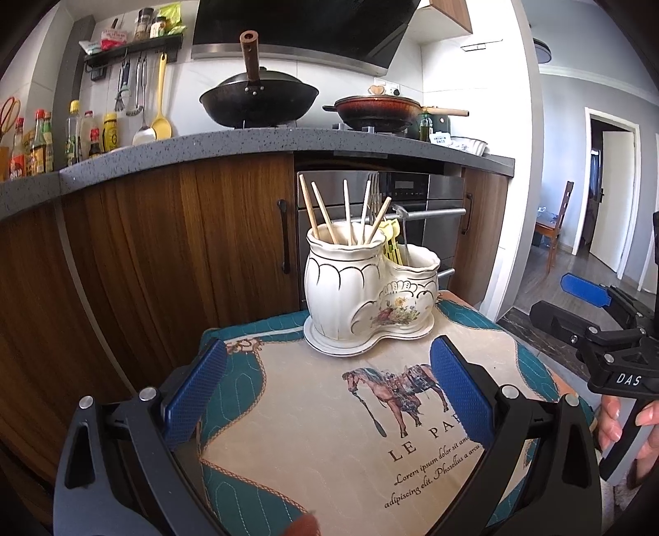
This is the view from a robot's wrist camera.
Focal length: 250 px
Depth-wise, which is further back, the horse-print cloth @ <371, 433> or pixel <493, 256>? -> My answer is pixel <493, 256>.
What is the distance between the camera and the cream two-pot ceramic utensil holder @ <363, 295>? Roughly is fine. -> Approximately 0.26 meters.
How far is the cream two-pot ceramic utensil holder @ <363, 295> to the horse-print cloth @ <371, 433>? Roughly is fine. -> About 0.14 meters apart.
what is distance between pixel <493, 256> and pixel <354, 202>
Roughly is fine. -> Looks like 0.91 meters.
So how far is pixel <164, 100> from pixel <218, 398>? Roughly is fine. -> Looks like 0.99 meters.
